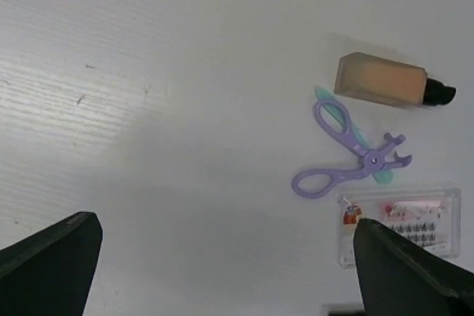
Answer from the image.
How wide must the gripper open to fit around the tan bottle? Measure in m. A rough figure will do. To fit around the tan bottle, the fingers should spread 0.03 meters.
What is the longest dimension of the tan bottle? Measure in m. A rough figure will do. The longest measurement of the tan bottle is around 0.10 meters.
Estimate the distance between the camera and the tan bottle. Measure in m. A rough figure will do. The range from the camera to the tan bottle is 0.38 meters.
